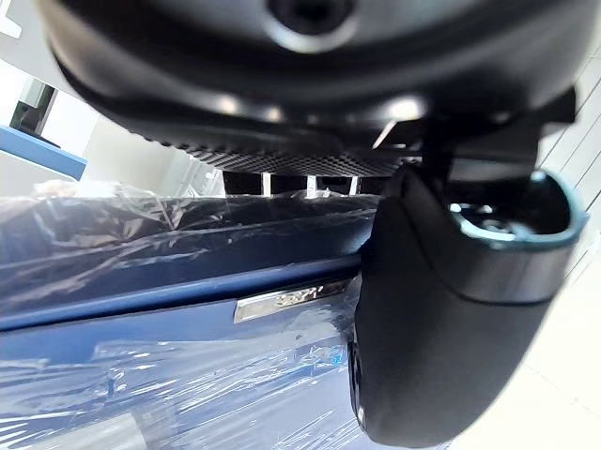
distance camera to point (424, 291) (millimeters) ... 50
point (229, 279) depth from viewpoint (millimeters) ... 65
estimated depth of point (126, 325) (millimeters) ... 60
